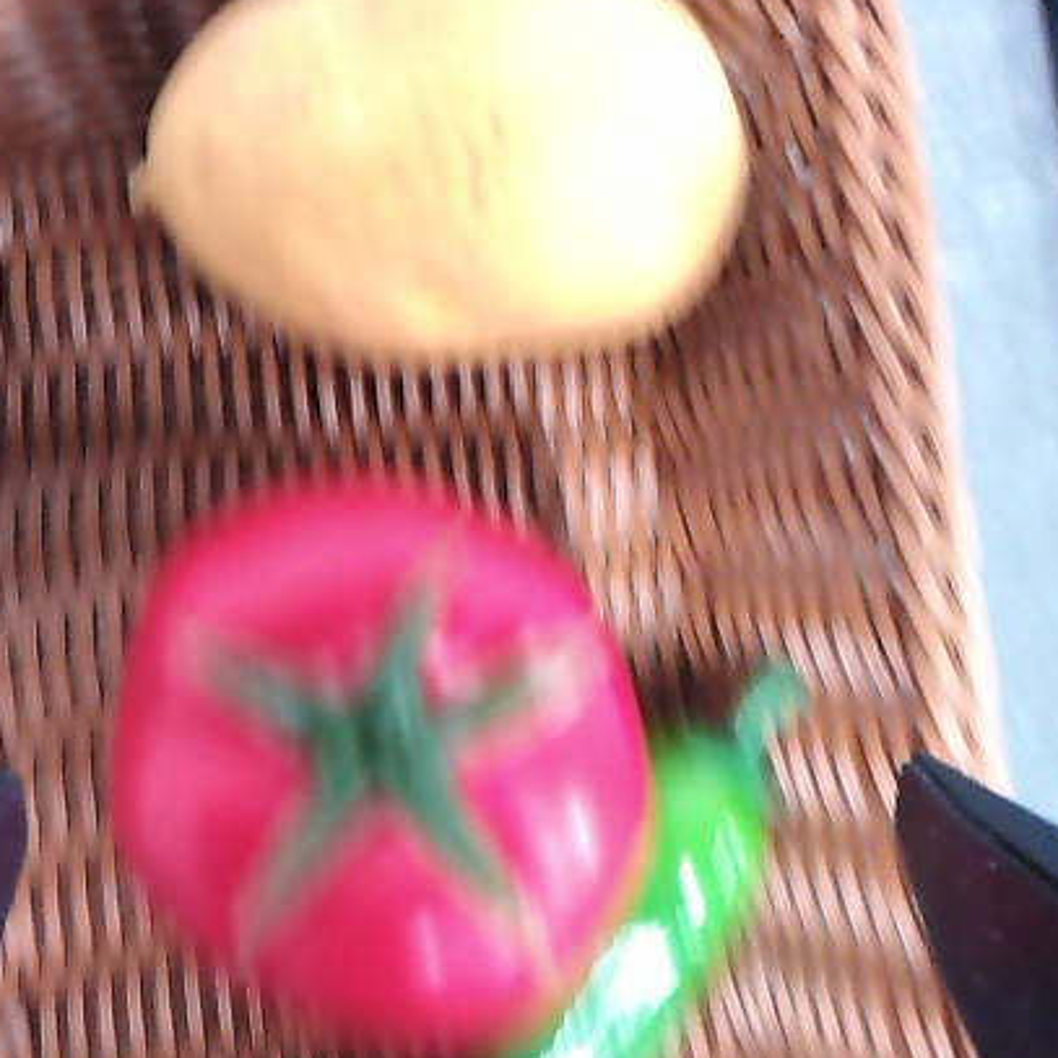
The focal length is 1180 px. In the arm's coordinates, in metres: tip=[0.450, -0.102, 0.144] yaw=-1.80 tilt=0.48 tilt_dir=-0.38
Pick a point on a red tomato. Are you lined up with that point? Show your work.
Red tomato: at (380, 757)
Spot straight below the gripper: (454, 763)
Offset right in the image ≈ -0.009 m
Offset up in the image ≈ 0.001 m
Image right, in the arm's axes = (cos(yaw), sin(yaw)) = (cos(-1.80), sin(-1.80)) = (-0.227, -0.974)
Image up, in the arm's axes = (-sin(yaw), cos(yaw)) = (0.974, -0.227)
Move = offset right × image right + offset up × image up = -0.009 × (-0.227, -0.974) + 0.001 × (0.974, -0.227) = (0.003, 0.009) m
Target = tip + move = (0.450, -0.102) + (0.003, 0.009) = (0.453, -0.093) m
Distance to move = √(0.003² + 0.009²) = 0.009 m
Lined up (within 0.02 m)? 0.009 < 0.02, so yes
